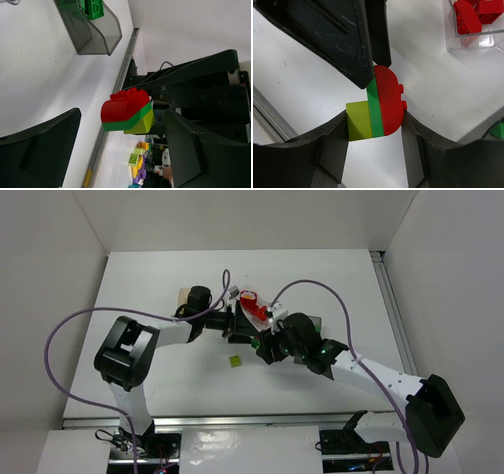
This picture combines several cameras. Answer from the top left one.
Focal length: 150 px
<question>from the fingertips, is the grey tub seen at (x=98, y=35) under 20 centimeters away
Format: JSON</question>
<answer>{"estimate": true}</answer>
